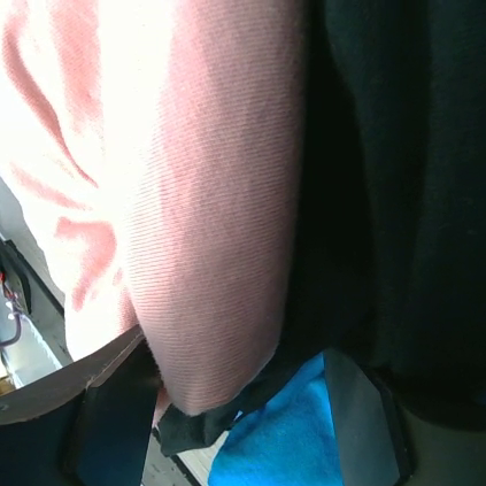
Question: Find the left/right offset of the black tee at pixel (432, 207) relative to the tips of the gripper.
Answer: Should be 3.3 cm to the right.

